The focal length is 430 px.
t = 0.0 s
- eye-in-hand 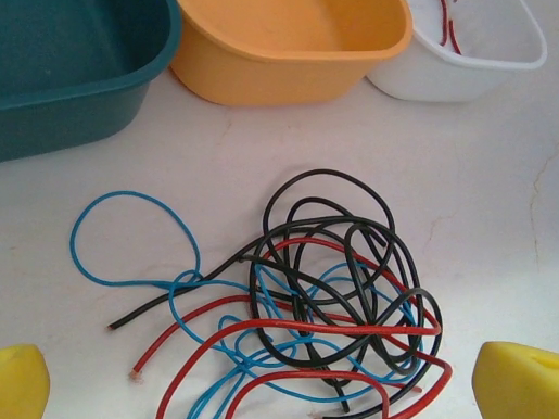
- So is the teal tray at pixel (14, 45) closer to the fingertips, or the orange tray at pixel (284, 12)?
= teal tray
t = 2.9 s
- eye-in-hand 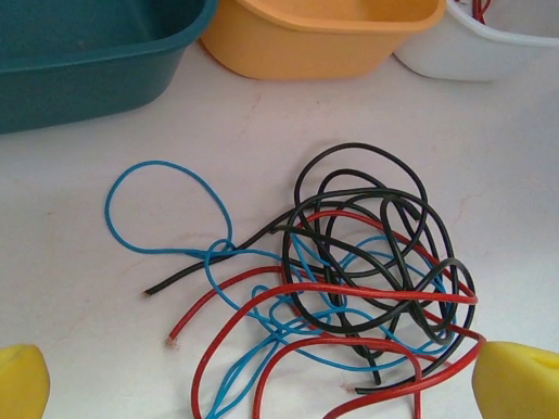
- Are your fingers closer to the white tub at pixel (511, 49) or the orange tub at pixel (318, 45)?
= orange tub
